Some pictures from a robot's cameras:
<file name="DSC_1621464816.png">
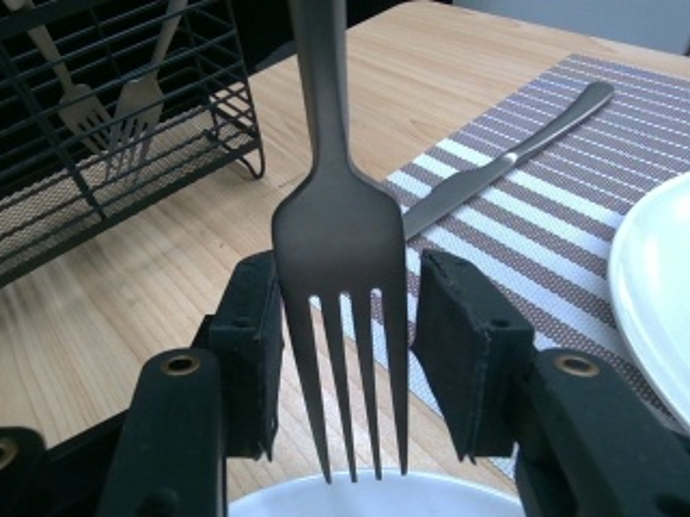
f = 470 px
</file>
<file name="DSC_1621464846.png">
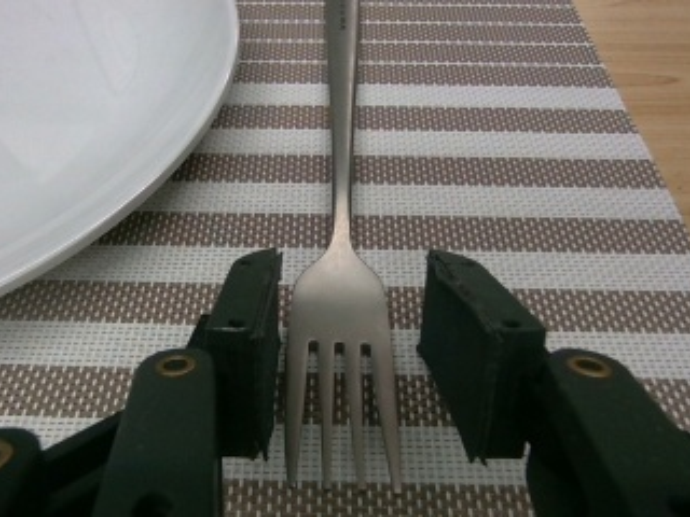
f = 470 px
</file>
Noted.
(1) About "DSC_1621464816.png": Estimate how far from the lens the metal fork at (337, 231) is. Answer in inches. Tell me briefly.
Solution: Estimated at 3.2 inches.
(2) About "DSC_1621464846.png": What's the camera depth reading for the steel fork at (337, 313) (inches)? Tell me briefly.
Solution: About 3.8 inches from the camera.
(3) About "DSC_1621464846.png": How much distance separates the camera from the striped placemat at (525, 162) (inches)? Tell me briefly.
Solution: About 5.7 inches from the camera.
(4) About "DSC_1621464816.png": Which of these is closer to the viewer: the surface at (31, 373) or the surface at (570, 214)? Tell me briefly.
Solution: Looks like the surface at (31, 373).
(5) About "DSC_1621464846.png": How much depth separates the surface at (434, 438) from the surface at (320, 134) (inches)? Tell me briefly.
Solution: Looks like 1.8 inches.
